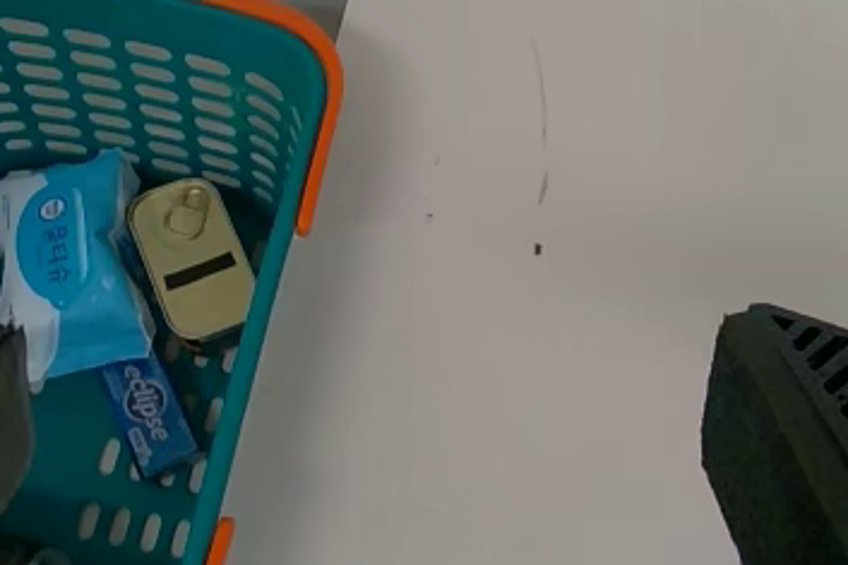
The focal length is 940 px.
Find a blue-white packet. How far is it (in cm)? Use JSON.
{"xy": [66, 289], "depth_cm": 53.5}
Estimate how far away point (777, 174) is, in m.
0.522
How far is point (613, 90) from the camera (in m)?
0.532
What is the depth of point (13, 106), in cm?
56.8
